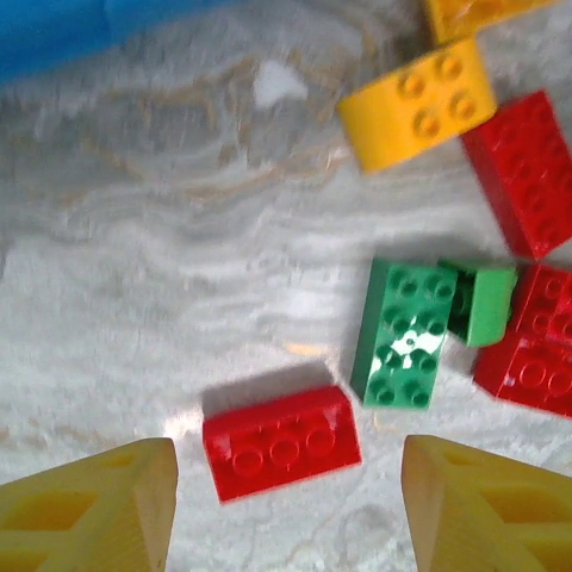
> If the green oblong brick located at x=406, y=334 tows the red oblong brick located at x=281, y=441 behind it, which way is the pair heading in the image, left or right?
right
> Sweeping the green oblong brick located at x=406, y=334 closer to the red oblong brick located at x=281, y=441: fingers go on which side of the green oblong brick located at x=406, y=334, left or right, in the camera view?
right
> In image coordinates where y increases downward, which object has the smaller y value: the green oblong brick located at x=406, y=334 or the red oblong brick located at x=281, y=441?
the green oblong brick
